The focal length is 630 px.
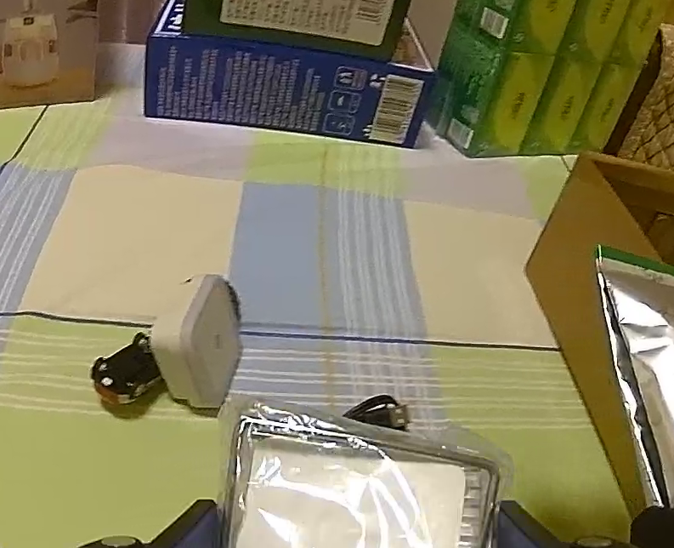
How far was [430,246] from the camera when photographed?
1.779 ft

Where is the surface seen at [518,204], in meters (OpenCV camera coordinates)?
(0.183, -0.074, 0.629)

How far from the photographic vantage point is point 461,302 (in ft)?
1.631

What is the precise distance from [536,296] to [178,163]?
33.3cm

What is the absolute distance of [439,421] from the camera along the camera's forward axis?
404mm

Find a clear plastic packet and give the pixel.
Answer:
(359, 544)

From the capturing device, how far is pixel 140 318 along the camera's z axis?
1.355 feet

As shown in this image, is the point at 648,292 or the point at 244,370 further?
the point at 244,370

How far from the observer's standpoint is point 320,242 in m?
0.515

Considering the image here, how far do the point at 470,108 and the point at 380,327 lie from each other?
1.026ft

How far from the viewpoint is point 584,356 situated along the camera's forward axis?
1.463 feet

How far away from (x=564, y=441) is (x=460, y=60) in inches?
16.55

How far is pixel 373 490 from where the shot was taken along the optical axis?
143 mm

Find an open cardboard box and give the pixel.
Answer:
(580, 237)

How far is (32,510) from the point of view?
0.968 ft

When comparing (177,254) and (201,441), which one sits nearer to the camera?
(201,441)

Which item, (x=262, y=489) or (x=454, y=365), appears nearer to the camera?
(x=262, y=489)

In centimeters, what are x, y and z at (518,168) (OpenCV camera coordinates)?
(20.1, -12.2, 68.9)

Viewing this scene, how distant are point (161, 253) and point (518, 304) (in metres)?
0.289
